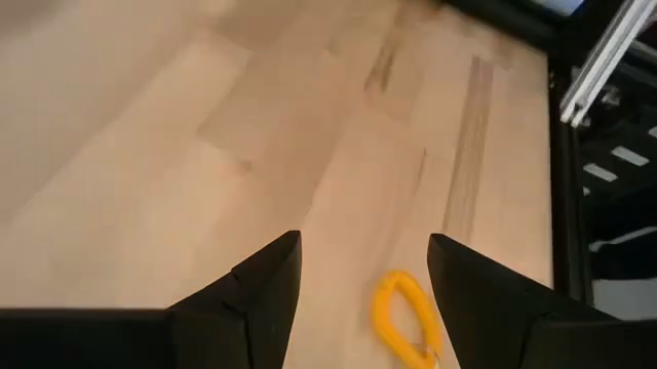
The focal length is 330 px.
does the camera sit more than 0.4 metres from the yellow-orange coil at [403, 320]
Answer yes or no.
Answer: No.
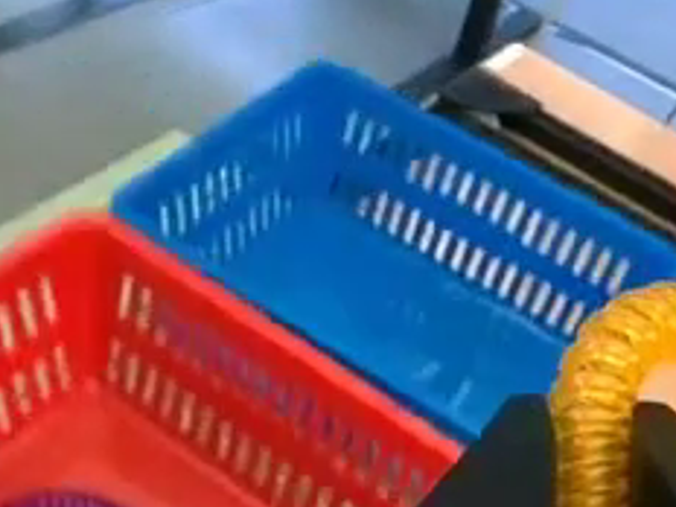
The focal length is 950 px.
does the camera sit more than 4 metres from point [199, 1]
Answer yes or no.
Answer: No.
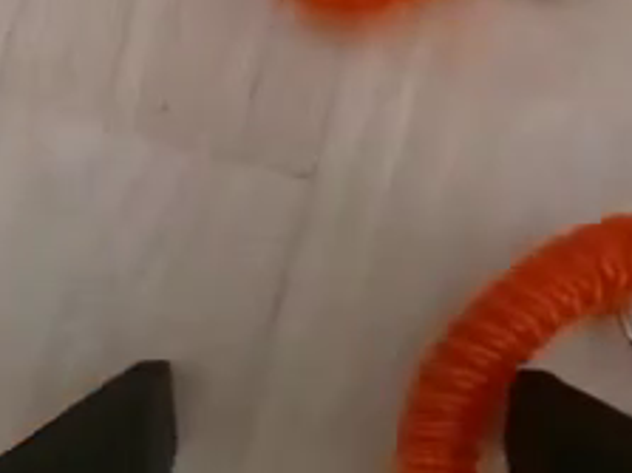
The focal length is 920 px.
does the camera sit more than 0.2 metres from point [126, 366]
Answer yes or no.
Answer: No.
